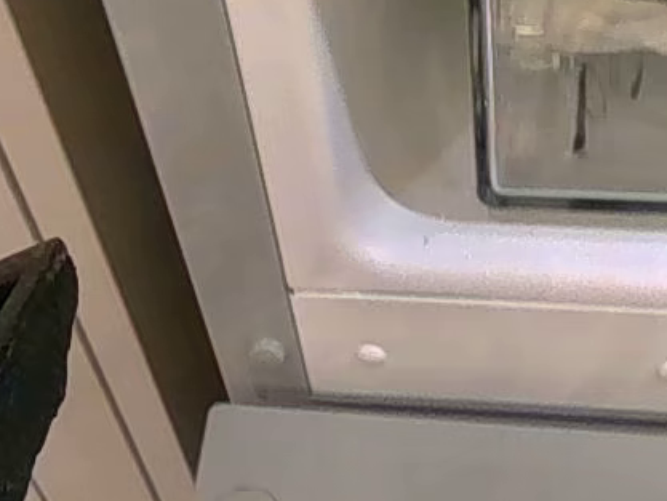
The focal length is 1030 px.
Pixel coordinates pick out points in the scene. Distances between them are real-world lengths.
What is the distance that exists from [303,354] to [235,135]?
0.071 metres

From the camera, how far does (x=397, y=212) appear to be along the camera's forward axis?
25.8cm

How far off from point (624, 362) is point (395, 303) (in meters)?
0.062

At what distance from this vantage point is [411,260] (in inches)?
10.21

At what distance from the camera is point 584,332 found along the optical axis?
263mm

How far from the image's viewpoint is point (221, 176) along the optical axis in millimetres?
247

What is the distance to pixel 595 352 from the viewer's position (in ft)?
0.871

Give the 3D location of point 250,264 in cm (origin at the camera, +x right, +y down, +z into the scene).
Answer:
(-2.1, 0.4, 26.5)

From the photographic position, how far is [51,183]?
30.8cm

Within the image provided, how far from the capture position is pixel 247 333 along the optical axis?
11.08 inches

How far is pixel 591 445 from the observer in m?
0.267

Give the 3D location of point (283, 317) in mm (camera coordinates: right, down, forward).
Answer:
(-13, 18, 276)

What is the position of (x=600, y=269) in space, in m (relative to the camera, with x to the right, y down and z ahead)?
(0.067, 0.005, 0.253)

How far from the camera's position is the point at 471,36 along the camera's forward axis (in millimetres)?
235
